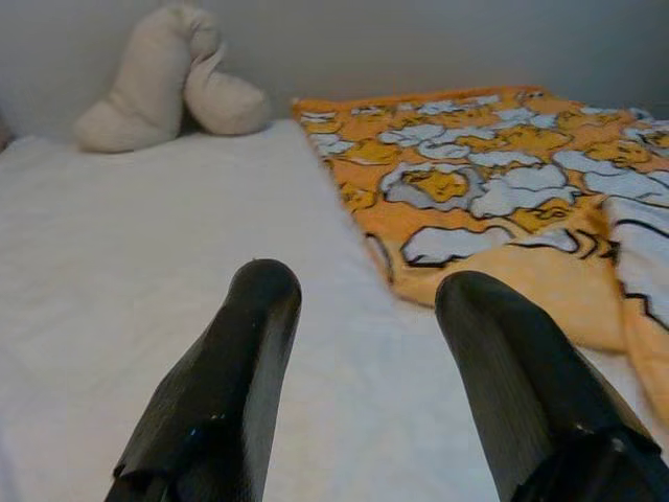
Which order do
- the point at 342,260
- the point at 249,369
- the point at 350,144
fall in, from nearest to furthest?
the point at 249,369 → the point at 342,260 → the point at 350,144

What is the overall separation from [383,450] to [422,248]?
255mm

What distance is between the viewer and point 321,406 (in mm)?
332

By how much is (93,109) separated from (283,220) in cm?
66.6

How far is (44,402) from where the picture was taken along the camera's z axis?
0.35m

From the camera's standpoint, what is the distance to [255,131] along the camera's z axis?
1.05 meters

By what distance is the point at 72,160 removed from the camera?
93.9 centimetres

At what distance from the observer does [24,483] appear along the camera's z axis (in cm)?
28.8

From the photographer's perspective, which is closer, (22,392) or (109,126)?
(22,392)

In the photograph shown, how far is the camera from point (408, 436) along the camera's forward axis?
12.00 inches

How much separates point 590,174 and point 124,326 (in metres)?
0.69

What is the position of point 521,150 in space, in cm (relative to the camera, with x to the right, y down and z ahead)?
(34.3, -19.3, 80.1)

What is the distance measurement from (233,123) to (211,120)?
0.185 feet

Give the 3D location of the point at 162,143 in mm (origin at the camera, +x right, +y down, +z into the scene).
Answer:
(-419, -259, 1012)

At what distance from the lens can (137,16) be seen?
1030mm

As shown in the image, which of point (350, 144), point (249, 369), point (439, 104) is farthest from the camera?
point (439, 104)

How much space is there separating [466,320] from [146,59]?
1075 mm

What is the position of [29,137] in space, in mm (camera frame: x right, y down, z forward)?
(-827, -308, 1136)

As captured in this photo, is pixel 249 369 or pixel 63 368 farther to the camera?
pixel 63 368

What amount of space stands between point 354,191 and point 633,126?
63.3cm

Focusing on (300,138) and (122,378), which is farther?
(300,138)

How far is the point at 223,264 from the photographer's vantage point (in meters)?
0.53

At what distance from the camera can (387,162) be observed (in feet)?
2.55
